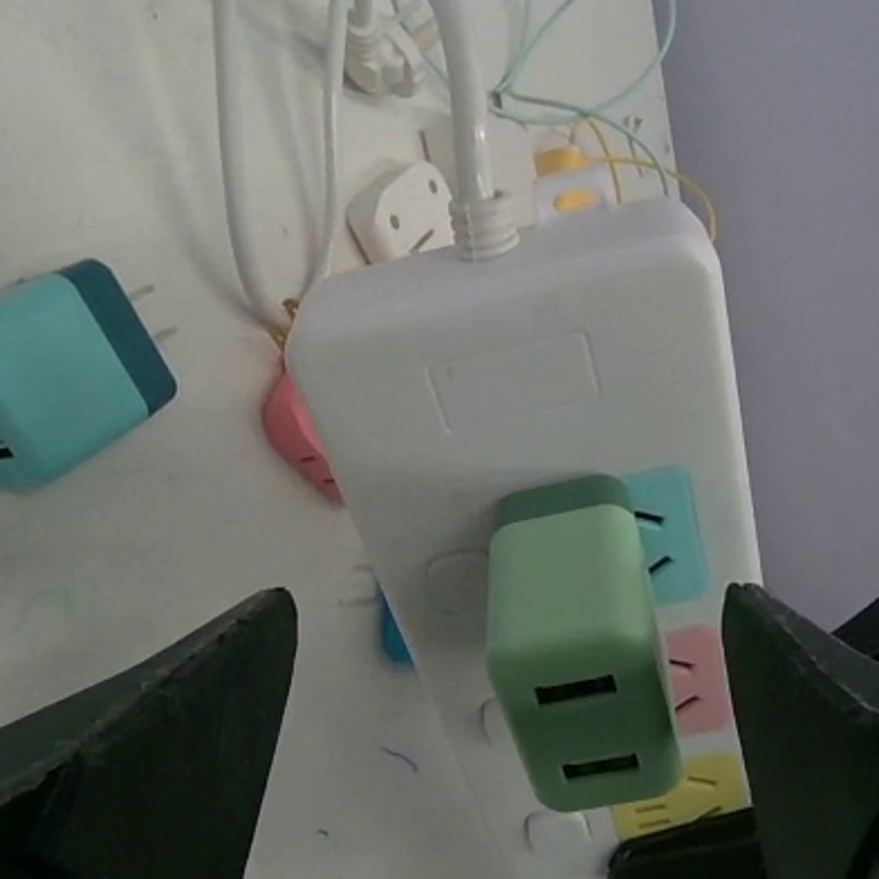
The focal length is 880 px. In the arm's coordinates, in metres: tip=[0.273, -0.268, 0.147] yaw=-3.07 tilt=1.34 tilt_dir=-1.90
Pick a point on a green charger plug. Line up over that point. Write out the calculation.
Green charger plug: at (577, 653)
Spot straight below the gripper: (511, 597)
Gap right in the picture ≈ -0.008 m (measured parallel to the ground, though from here the point appears right of the landing spot)
Gap up in the picture ≈ -0.009 m
Picture right, in the arm's axes = (cos(yaw), sin(yaw)) = (cos(-3.07), sin(-3.07)) = (-0.997, -0.072)
Picture up, in the arm's axes = (-sin(yaw), cos(yaw)) = (0.072, -0.997)
Move = gap right · picture right + gap up · picture up = -0.008 · (-0.997, -0.072) + (-0.009) · (0.072, -0.997) = (0.007, 0.010) m
Goal = tip + move = (0.273, -0.268) + (0.007, 0.010) = (0.280, -0.258) m
Distance to move = √(0.007² + 0.010²) = 0.012 m
Lined up before moving (within 0.02 m)? 0.012 < 0.02, so yes
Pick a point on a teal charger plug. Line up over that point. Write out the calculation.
Teal charger plug: at (43, 373)
Spot straight below the gripper: (511, 597)
Gap right in the picture ≈ -0.022 m
Gap up in the picture ≈ 0.055 m
Picture right, in the arm's axes = (cos(yaw), sin(yaw)) = (cos(-3.07), sin(-3.07)) = (-0.997, -0.072)
Picture up, in the arm's axes = (-sin(yaw), cos(yaw)) = (0.072, -0.997)
Move = gap right · picture right + gap up · picture up = -0.022 · (-0.997, -0.072) + 0.055 · (0.072, -0.997) = (0.026, -0.053) m
Goal = tip + move = (0.273, -0.268) + (0.026, -0.053) = (0.299, -0.321) m
Distance to move = √(0.026² + (-0.053)²) = 0.059 m
Lined up before moving (within 0.02 m)? 0.059 ≥ 0.02, so no
